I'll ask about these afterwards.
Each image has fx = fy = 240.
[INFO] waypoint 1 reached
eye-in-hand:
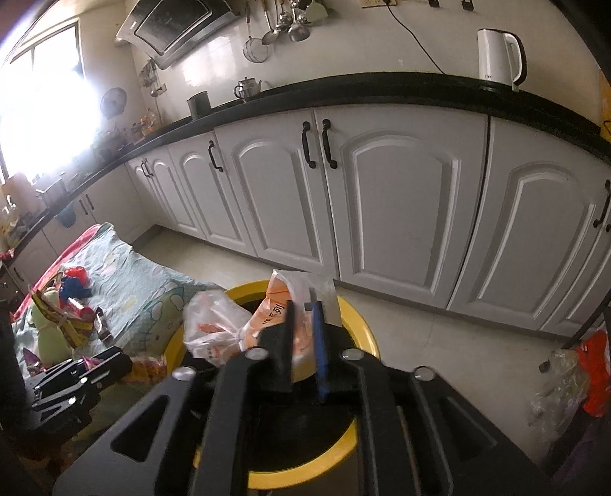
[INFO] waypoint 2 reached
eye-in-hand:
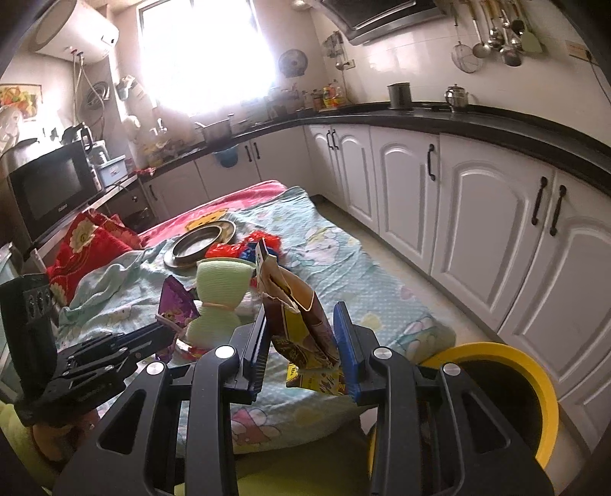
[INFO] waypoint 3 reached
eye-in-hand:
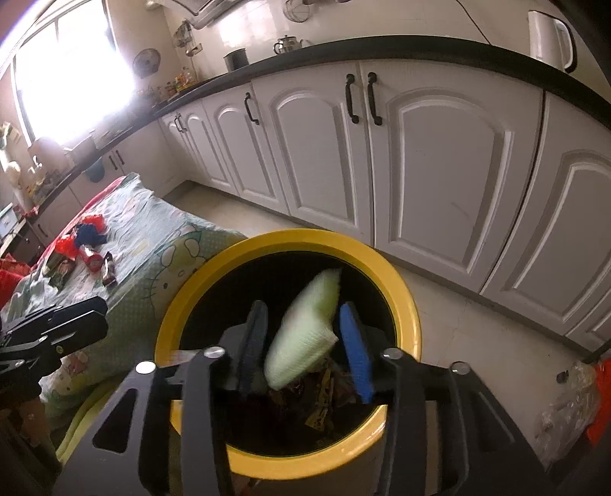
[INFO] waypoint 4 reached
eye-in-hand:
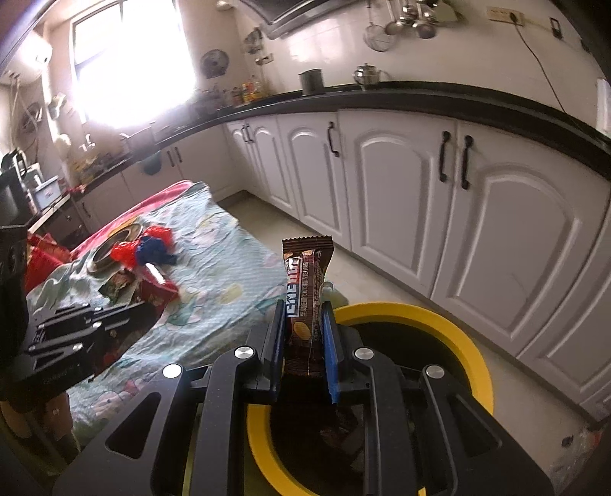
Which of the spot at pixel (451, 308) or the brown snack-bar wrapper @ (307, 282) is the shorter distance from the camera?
It's the brown snack-bar wrapper @ (307, 282).

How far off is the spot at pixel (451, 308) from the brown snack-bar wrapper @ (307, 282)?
Approximately 29.0 in.

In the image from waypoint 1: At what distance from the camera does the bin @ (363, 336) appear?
It's roughly 9.3 in from the lens.

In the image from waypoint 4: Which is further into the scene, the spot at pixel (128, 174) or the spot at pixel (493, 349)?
That's the spot at pixel (128, 174).

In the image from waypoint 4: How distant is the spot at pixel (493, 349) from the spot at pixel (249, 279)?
My estimate is 32.2 in.

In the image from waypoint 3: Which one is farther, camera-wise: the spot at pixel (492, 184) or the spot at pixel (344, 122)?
The more distant is the spot at pixel (344, 122).

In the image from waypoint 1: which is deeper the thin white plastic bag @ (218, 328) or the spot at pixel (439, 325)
The spot at pixel (439, 325) is further away.

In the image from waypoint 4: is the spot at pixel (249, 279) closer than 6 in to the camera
no

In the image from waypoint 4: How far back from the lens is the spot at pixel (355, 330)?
About 3.9 in from the camera.

